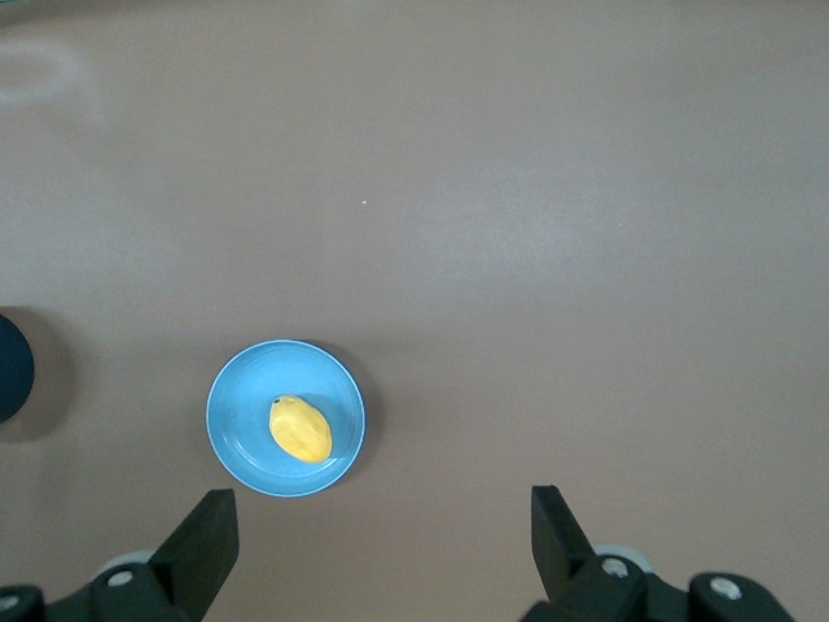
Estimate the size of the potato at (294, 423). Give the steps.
Real span ≈ 9.0 cm
Edge pixels: (273, 402), (327, 456)
Span in pixels = √((327 − 273)² + (456 − 402)²) = 76 px
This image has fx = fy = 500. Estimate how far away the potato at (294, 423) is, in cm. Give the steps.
Distance = focal length × real span ÷ span in pixels = 500 × 9.0 ÷ 76 = 59.2 cm
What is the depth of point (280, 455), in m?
0.638
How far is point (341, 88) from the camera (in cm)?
60.0
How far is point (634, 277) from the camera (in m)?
0.606
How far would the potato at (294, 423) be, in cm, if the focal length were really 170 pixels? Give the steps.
Distance = focal length × real span ÷ span in pixels = 170 × 9.0 ÷ 76 = 20.1 cm
